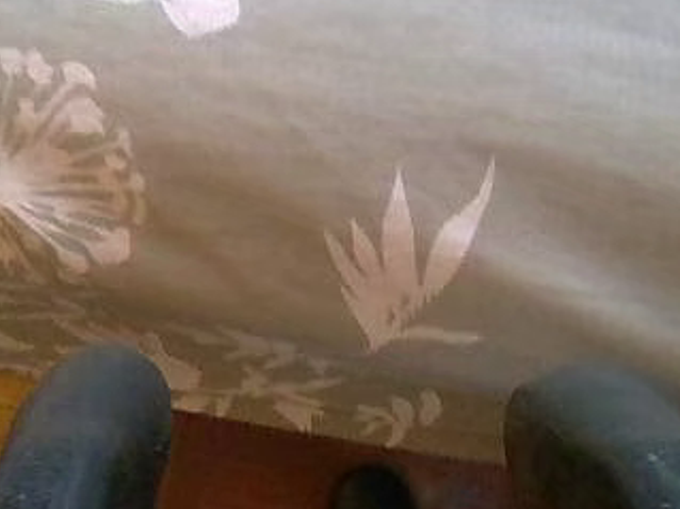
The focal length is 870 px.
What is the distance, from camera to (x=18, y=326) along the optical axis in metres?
0.323

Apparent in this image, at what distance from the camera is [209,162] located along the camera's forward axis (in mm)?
259

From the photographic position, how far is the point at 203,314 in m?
0.287

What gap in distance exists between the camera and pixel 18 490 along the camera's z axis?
0.065m

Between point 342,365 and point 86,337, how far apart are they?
0.100 m

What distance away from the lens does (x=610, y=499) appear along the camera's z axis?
76mm

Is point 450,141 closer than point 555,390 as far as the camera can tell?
No

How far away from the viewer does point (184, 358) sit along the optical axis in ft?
1.103

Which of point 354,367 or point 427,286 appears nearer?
point 427,286

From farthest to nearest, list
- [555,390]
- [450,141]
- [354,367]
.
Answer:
1. [354,367]
2. [450,141]
3. [555,390]

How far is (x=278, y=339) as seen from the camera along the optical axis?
0.294 metres

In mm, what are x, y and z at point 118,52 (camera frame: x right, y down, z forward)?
(-67, -60, 260)

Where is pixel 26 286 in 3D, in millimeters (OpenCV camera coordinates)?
(-107, 11, 285)

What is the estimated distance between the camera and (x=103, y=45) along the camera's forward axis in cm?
26.0

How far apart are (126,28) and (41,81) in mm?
30

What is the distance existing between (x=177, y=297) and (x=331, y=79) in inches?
3.38

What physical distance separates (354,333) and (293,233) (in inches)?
1.63

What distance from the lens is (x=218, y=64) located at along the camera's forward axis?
25.8 cm

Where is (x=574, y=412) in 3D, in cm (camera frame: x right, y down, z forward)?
(2.4, 1.6, 8.8)

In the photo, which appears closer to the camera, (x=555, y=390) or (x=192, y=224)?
(x=555, y=390)

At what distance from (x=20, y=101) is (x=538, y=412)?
21.3cm

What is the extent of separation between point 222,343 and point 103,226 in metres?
0.067

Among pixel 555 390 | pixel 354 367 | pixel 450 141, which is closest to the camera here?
pixel 555 390
